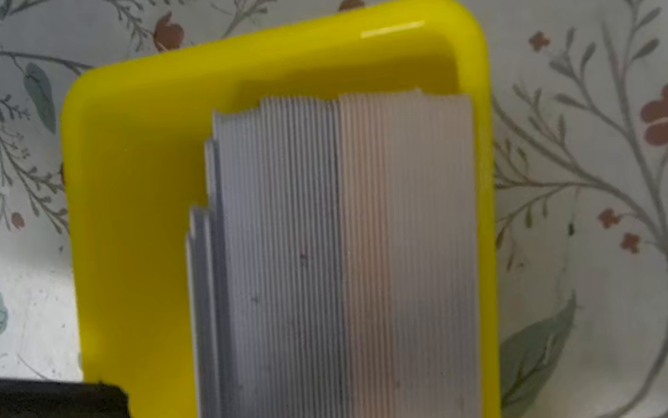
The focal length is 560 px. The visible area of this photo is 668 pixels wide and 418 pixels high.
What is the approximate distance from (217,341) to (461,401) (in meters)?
0.047

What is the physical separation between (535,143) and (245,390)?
0.080 m

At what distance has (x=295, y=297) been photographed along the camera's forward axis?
0.101 metres

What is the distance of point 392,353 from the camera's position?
93mm

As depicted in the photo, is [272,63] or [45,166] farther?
[45,166]

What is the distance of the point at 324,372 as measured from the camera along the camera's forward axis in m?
0.098

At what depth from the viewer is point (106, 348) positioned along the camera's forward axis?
0.128 m

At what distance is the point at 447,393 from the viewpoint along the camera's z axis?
87 millimetres

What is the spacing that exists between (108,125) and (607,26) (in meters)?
0.111

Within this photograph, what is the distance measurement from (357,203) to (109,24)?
12.4 cm

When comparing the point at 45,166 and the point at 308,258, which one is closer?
the point at 308,258

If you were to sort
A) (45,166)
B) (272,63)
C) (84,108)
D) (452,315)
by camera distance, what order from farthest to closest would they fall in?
1. (45,166)
2. (84,108)
3. (272,63)
4. (452,315)

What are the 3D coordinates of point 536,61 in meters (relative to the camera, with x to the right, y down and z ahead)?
(0.046, -0.031, 0.126)

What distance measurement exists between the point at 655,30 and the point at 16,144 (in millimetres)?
195

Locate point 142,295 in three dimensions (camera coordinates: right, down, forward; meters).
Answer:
(-0.044, 0.020, 0.134)

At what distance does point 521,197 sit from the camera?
0.412 ft

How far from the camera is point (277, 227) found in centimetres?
10.3

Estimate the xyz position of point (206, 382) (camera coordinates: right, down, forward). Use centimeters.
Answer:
(-2.3, 3.1, 10.4)

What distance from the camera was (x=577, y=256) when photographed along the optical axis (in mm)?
119

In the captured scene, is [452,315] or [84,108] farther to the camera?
[84,108]

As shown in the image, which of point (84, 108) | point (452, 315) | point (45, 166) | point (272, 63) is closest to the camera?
point (452, 315)

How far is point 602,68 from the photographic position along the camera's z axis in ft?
0.390

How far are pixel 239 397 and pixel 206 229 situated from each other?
0.030m
